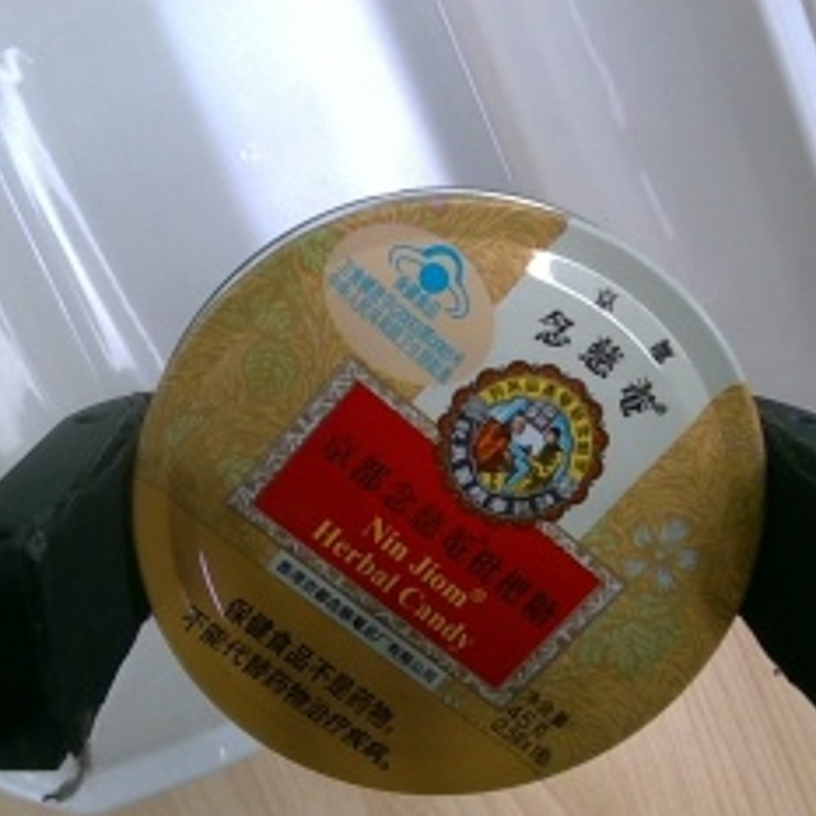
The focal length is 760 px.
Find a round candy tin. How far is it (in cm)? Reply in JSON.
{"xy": [450, 488], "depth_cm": 7.9}
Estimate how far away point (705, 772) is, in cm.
27.6
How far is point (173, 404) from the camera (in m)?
0.077
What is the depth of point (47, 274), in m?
0.237
